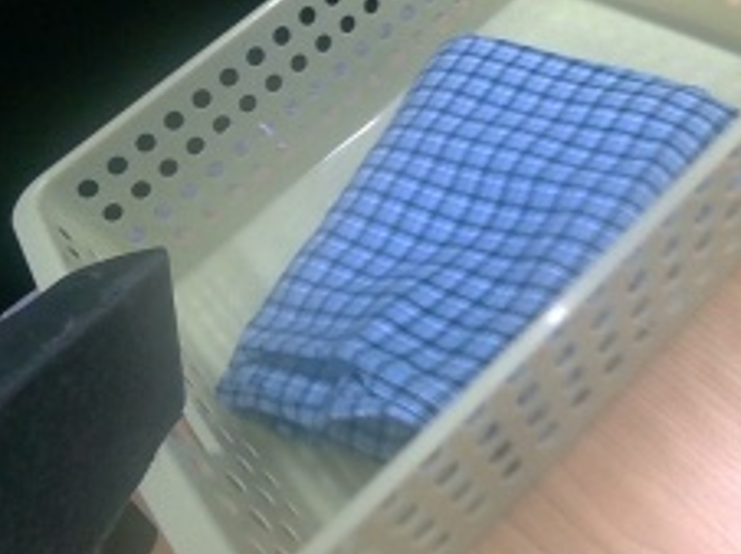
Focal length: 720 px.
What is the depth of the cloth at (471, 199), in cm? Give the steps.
Physical span ≈ 18.4 cm
Endpoints: (259, 412), (605, 66)
Apparent span = sqrt((605 - 259)^2 + (412 - 66)^2) = 489 px
Depth = focal length * physical span / apparent span = 720 * 18.4 / 489 = 27.1 cm
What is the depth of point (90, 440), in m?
0.071
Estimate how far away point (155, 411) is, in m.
0.084
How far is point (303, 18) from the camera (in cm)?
32.2
